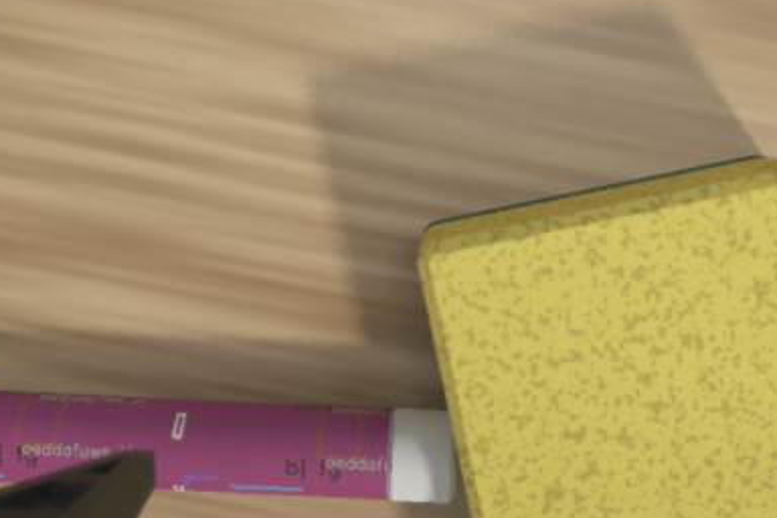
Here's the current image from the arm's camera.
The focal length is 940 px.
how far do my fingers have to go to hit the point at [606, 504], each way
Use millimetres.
Right 16 mm, then down 26 mm, then forward 46 mm.
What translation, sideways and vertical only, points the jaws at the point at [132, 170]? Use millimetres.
Left 71 mm, then up 25 mm.
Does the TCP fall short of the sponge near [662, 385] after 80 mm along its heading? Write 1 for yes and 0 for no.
0
